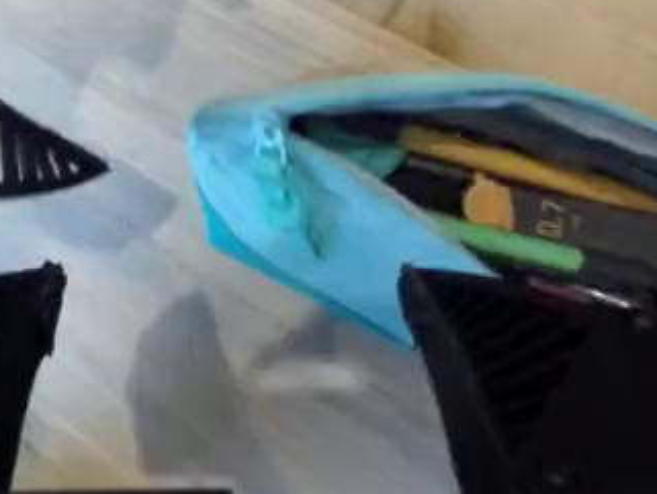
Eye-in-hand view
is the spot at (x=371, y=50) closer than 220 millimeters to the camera No.
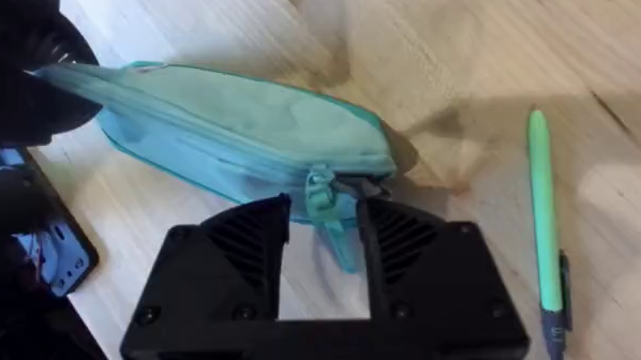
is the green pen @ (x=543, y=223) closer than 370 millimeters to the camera Yes.
